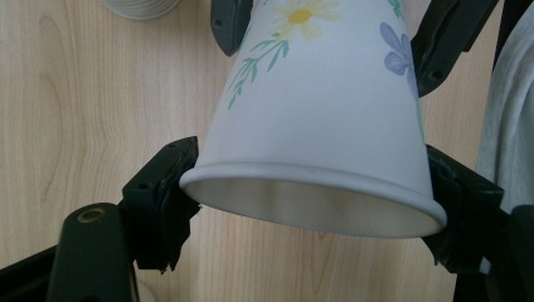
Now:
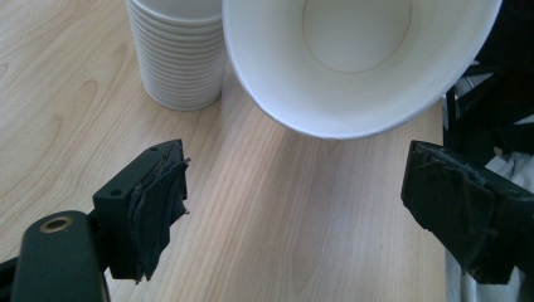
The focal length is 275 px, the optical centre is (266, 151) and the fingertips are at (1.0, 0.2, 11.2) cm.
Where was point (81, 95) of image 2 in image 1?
[47, 40]
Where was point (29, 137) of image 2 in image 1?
[38, 106]
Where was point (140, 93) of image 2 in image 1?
[102, 12]
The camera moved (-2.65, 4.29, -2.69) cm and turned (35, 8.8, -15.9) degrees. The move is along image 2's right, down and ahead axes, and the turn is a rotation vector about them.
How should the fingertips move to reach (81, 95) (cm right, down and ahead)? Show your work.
Same point in image 1: (47, 40)
Lens distortion: small
Corrected for the turn = (47, 40) rotated by (-35, -8.8, 15.9) degrees = (19, 147)
Parallax in x = 19 - 81 = -62 px
Pixels from centre = 19 - 266 = -247 px
Depth = (focal length * move right - pixels from centre * move ahead) / parallax = (275 * (-2.65) - (-247) * (-2.69)) / (-62) = (-728.75 - 664.43) / (-62) = -1393.18 / (-62) = 22.5 cm
Right of the camera ~ -15.4 cm
Down from the camera ~ -4.6 cm
Offset = (right, down, depth) - fingertips = (-15.4, -4.6, 22.5) - (1.0, 0.2, 11.2) = (-16.4, -4.8, 11.3) cm
Between the fingers? no
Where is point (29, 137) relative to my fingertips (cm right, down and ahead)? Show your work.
Same point in image 1: (38, 106)
Lens distortion: small
Corrected for the turn = (38, 106) rotated by (-35, -8.8, 15.9) degrees = (-48, 204)
Parallax in x = -48 - 29 = -77 px
Pixels from centre = -48 - 266 = -314 px
Depth = (focal length * move right - pixels from centre * move ahead) / parallax = (275 * (-2.65) - (-314) * (-2.69)) / (-77) = (-728.75 - 844.66) / (-77) = -1573.41 / (-77) = 20.4 cm
Right of the camera ~ -17.9 cm
Down from the camera ~ -1.0 cm
Offset = (right, down, depth) - fingertips = (-17.9, -1.0, 20.4) - (1.0, 0.2, 11.2) = (-18.9, -1.2, 9.2) cm
Between the fingers? no
